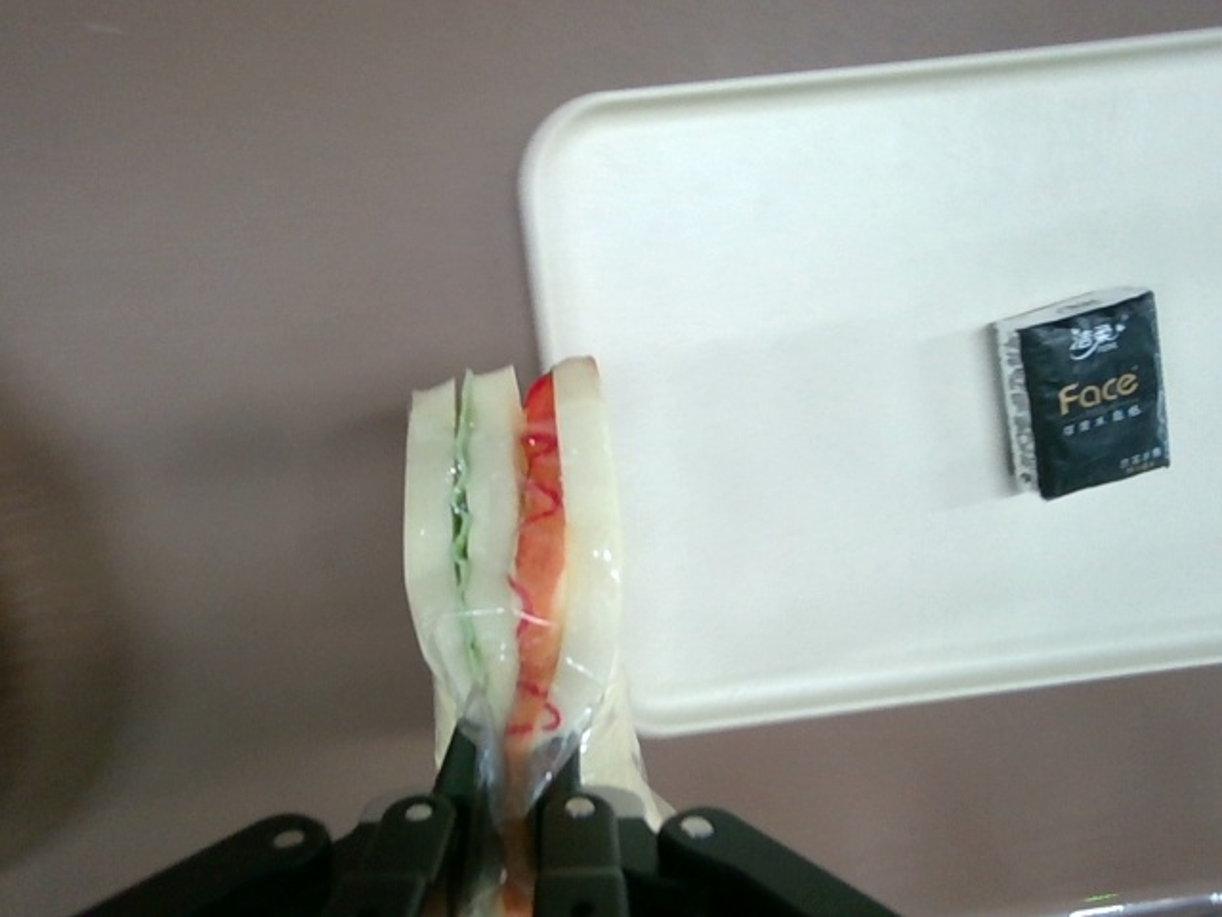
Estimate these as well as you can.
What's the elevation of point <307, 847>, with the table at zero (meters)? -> Its height is 0.223 m.
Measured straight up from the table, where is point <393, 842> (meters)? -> Its height is 0.225 m.
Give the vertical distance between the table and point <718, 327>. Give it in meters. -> Its height is 0.000 m.
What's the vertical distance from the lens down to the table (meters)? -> It's 0.307 m up.
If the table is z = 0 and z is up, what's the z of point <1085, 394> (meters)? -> It's 0.035 m up.
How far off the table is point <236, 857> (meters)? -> It's 0.225 m up.
